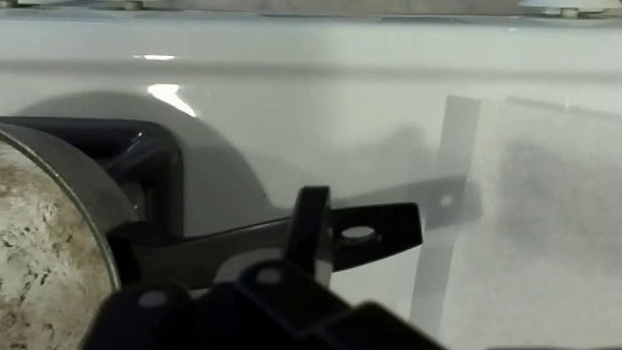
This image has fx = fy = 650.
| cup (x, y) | Not in frame |
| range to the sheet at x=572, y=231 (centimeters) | 28.3 |
